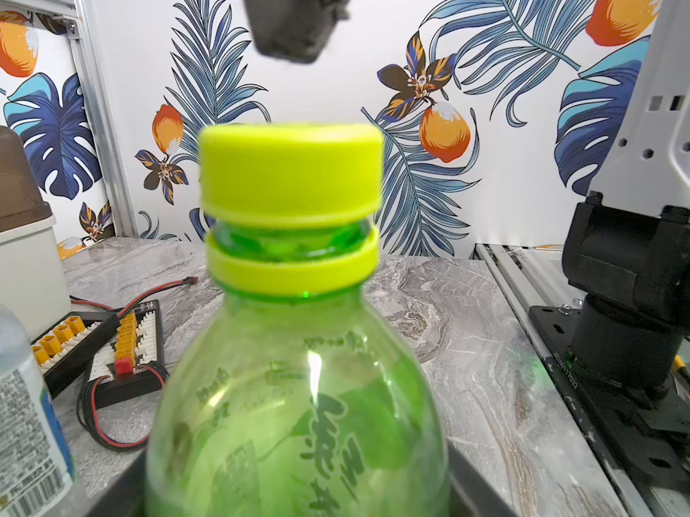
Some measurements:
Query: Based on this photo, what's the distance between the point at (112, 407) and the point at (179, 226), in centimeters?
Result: 50.6
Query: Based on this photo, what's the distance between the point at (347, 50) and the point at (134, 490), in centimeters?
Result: 59.2
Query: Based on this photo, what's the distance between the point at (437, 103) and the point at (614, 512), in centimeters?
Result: 49.5
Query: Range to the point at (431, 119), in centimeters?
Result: 56.2
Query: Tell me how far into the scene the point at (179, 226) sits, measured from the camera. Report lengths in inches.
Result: 27.5
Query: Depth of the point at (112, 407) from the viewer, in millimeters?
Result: 258
